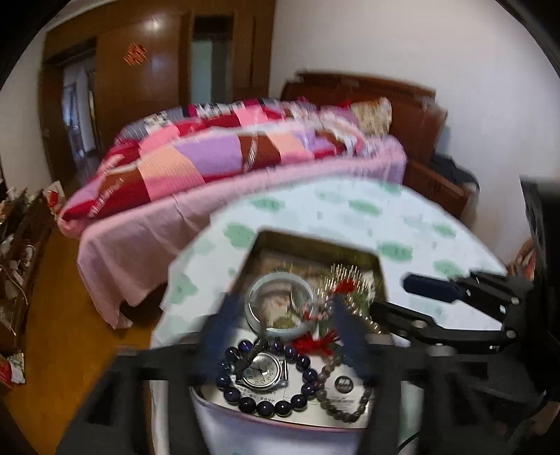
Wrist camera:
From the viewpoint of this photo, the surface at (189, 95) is 2151 mm away.
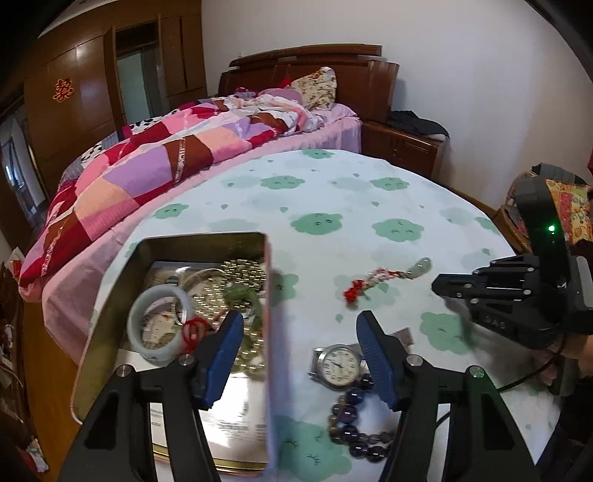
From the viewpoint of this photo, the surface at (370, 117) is 1325 mm away.
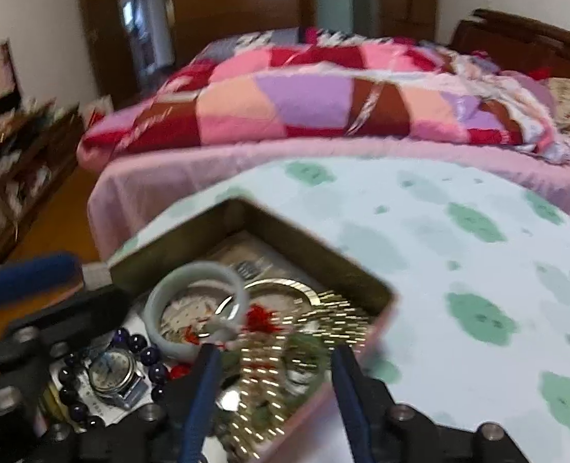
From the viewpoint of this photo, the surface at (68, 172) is 1755 mm away.
